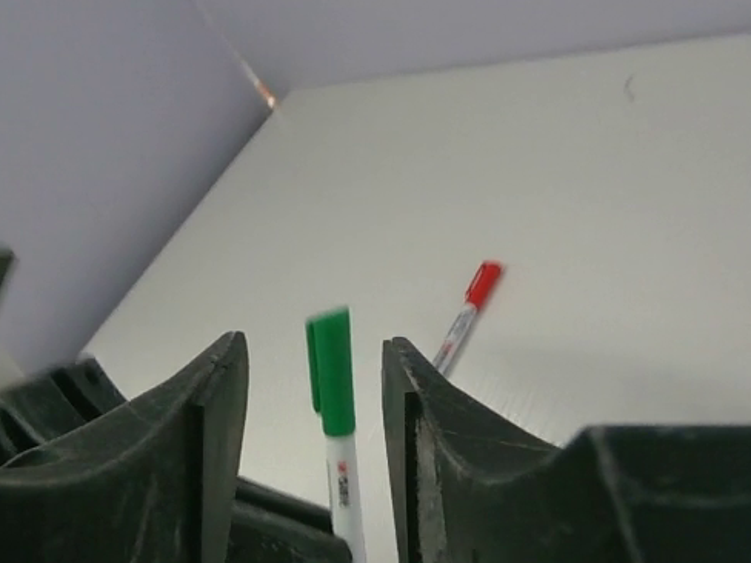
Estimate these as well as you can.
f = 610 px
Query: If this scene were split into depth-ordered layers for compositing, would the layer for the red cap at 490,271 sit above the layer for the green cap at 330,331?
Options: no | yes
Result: no
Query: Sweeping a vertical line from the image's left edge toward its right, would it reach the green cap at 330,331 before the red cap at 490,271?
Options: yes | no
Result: yes
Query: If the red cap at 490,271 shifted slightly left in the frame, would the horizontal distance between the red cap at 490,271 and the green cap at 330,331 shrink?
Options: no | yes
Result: yes
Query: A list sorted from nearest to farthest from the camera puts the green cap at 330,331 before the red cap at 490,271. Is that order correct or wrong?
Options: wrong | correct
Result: correct
